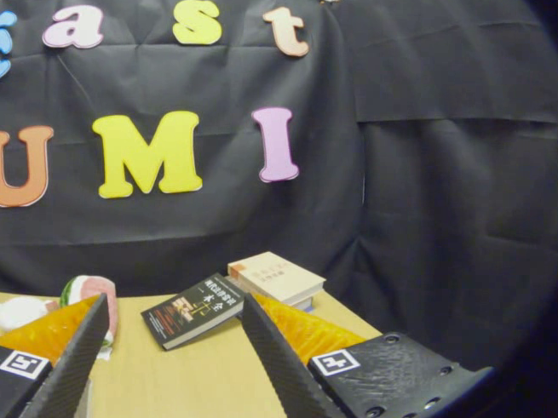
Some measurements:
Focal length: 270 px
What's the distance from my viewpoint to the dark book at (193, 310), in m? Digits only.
0.642
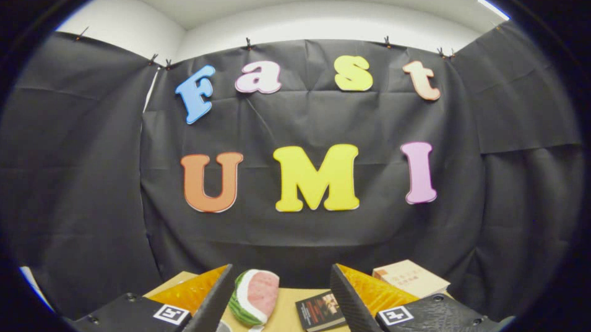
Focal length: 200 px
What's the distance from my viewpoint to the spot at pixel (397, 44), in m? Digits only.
0.854
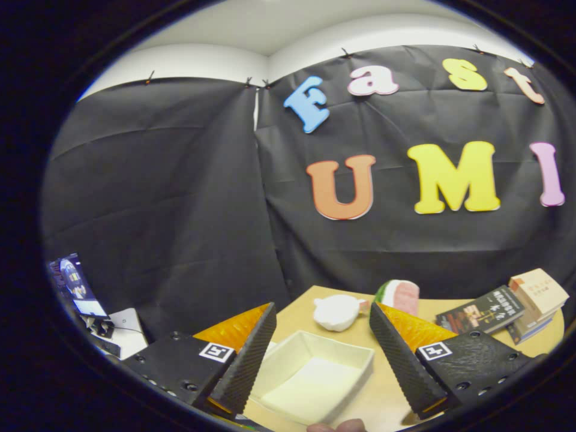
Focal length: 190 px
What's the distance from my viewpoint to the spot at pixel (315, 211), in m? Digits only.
0.924
